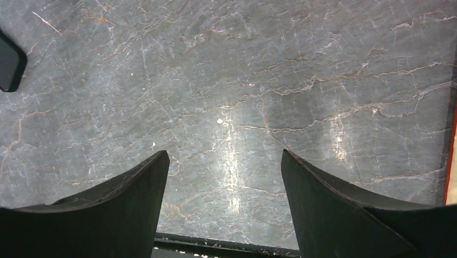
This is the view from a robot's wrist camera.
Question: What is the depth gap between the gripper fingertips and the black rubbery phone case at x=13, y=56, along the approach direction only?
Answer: 23.8 centimetres

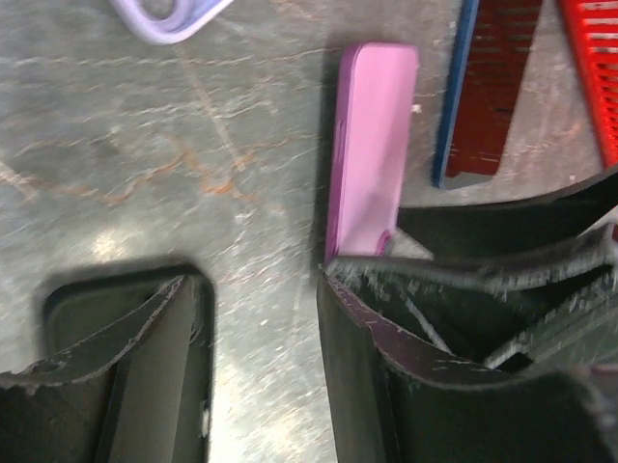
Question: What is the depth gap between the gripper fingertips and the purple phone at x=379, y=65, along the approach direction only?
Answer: 11.3 centimetres

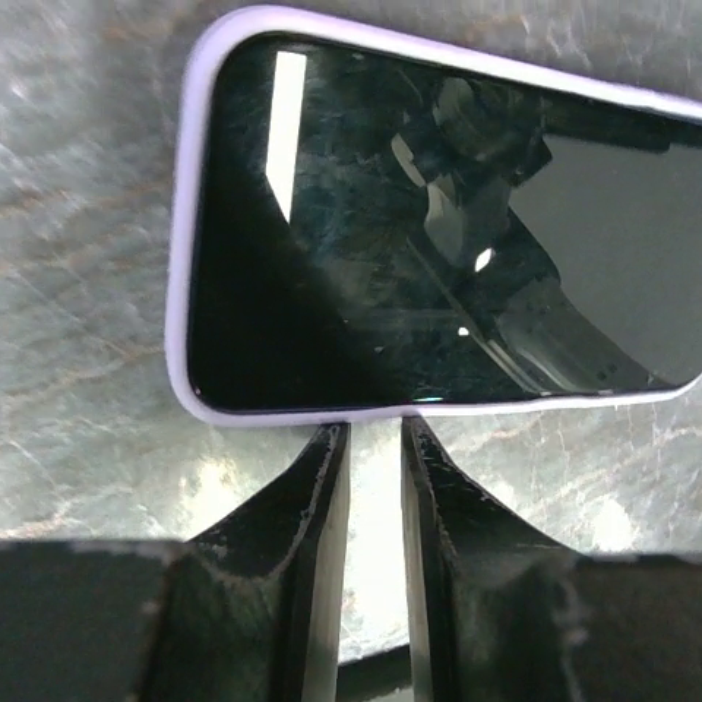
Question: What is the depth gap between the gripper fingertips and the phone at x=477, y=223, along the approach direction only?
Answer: 2.3 centimetres

